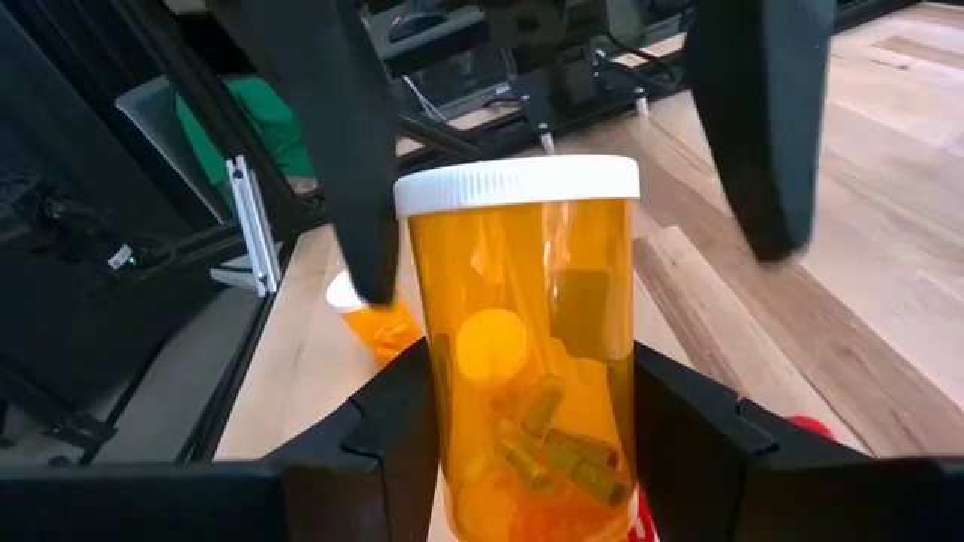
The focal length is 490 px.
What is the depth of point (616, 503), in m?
0.08
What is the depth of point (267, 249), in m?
0.52
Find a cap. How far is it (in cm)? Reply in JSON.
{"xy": [515, 184], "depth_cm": 7.3}
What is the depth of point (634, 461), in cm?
8.9
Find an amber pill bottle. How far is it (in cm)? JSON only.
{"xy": [520, 377], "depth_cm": 7.9}
